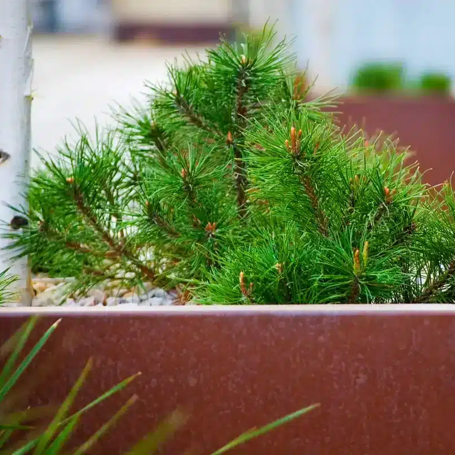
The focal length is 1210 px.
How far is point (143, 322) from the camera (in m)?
1.48
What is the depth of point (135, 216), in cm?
168.5
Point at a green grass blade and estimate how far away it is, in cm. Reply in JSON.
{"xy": [264, 429], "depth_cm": 133.3}
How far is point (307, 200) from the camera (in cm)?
159.1
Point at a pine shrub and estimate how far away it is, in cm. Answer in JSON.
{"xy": [258, 199], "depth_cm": 171.9}
